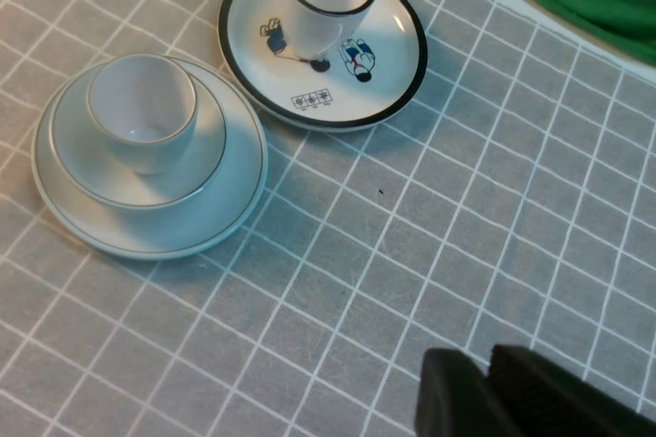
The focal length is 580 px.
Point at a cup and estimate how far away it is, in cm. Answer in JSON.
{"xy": [142, 99], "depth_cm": 41.0}
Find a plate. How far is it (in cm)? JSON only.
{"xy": [335, 94], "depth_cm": 51.6}
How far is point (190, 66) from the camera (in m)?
0.489
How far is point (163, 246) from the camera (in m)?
0.433
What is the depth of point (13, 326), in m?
0.411
